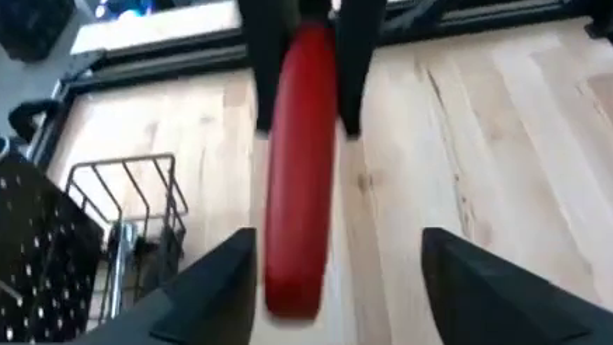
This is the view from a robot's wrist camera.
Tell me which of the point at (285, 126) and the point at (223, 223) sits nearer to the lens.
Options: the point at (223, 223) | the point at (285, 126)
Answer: the point at (285, 126)
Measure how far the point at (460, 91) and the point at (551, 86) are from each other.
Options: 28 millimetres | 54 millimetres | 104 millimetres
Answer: 104 millimetres
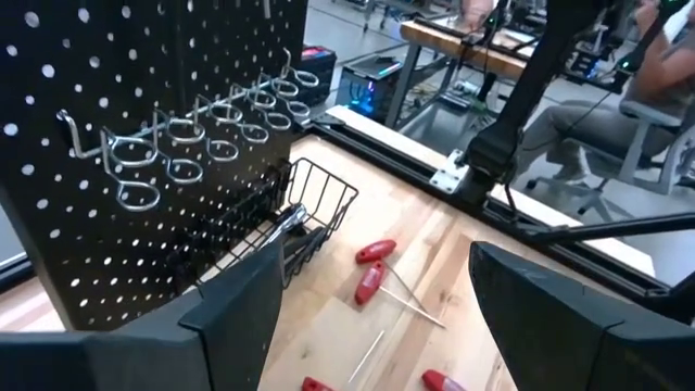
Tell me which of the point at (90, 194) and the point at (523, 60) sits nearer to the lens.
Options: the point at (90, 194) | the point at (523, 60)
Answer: the point at (90, 194)
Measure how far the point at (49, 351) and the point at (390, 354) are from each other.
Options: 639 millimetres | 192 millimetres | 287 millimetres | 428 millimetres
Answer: 428 millimetres
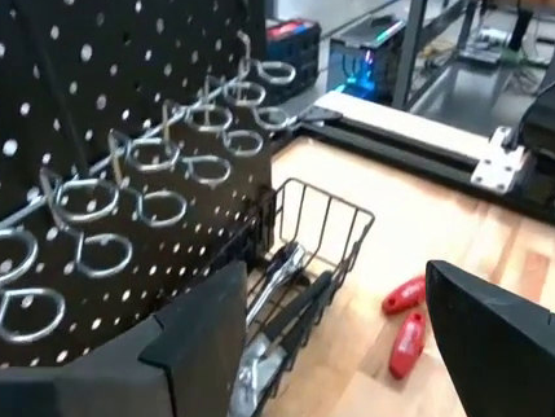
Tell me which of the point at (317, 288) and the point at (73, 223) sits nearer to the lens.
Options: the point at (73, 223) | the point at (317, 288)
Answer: the point at (73, 223)
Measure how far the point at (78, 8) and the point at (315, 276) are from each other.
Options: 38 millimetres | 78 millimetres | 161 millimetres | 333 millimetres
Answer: 333 millimetres
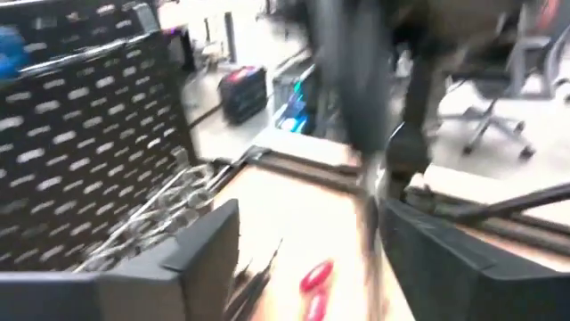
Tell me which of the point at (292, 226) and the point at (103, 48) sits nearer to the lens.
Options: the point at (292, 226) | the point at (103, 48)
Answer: the point at (103, 48)
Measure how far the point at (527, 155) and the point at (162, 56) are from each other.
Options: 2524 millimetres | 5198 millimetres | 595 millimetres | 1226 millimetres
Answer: 2524 millimetres
